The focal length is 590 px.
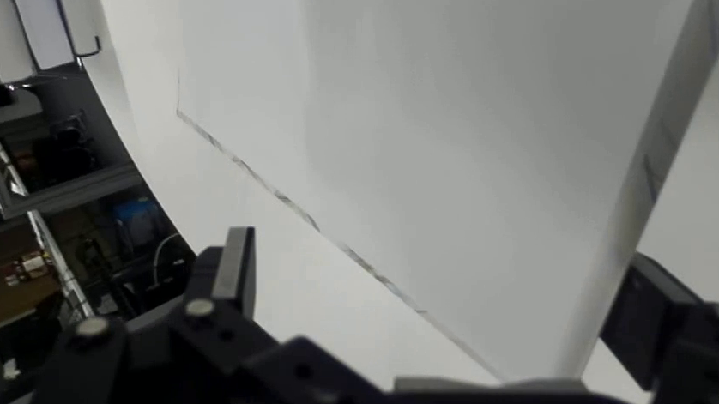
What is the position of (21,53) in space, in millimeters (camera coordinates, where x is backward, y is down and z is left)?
(-696, -188, 427)

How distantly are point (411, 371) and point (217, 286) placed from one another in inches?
10.89

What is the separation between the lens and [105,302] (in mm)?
3608

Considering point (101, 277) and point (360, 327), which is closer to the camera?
point (360, 327)

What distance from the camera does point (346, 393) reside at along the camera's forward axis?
0.287 feet

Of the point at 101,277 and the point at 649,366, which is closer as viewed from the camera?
the point at 649,366

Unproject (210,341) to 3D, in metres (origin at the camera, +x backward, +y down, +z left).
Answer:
(-0.104, 0.025, 0.027)

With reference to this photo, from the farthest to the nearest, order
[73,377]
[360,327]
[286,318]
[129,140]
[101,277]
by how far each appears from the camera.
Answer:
1. [101,277]
2. [129,140]
3. [286,318]
4. [360,327]
5. [73,377]

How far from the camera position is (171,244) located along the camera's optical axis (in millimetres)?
3964

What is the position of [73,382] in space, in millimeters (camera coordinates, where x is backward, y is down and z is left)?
(-91, 29, 46)

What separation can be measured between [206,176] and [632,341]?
484 mm

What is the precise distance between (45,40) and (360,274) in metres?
0.56

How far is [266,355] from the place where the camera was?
0.10 m

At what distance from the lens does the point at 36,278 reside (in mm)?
4594

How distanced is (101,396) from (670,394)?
8.6cm

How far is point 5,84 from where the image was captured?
2.315ft

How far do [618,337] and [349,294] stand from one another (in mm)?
274

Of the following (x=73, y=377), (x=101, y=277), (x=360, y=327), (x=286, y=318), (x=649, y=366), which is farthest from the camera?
(x=101, y=277)

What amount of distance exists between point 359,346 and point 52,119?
5318 mm

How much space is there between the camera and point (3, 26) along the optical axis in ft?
2.20

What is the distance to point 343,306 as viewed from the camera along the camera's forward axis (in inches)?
16.77

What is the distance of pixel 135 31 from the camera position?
0.59 m

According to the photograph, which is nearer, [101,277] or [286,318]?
[286,318]
